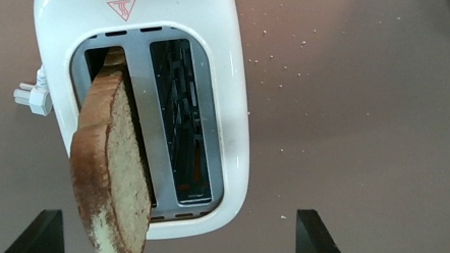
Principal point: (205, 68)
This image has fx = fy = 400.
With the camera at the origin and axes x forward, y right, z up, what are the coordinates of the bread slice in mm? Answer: (202, -50, -56)
